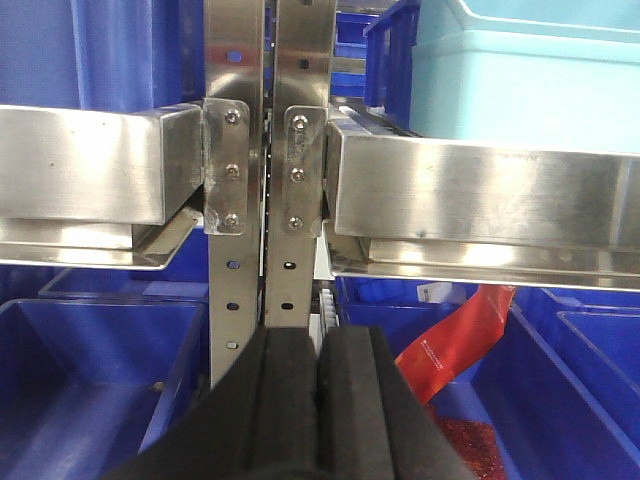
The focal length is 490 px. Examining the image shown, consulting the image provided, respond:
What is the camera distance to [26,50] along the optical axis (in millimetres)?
350

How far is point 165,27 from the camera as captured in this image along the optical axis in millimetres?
444

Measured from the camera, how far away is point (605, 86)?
41.2 cm

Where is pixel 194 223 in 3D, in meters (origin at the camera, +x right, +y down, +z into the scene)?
(-0.108, 0.006, 0.472)

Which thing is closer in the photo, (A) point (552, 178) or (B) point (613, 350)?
(A) point (552, 178)

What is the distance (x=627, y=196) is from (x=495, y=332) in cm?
63.0

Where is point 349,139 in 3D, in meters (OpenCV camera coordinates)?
(0.027, -0.050, 0.315)

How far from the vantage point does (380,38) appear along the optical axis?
0.851m

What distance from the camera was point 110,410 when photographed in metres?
0.915

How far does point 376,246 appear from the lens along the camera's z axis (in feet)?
1.230

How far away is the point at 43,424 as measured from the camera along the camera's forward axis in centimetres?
88.0

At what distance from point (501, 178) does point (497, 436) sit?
0.745m

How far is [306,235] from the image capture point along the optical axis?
49.6 cm

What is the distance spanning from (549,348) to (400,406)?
0.926 meters

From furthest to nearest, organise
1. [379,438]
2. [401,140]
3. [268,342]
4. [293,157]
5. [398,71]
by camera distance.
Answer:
[398,71], [293,157], [401,140], [268,342], [379,438]

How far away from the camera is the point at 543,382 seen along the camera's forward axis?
34.25 inches

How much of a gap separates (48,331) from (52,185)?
742 mm

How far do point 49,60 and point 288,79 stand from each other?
0.601 feet

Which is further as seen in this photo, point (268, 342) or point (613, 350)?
point (613, 350)

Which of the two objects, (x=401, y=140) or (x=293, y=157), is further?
(x=293, y=157)

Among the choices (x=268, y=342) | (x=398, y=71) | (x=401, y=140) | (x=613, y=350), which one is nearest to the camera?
(x=268, y=342)

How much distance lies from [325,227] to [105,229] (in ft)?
0.670

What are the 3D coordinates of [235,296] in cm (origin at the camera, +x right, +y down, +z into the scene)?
(-7.7, 8.6, 53.3)
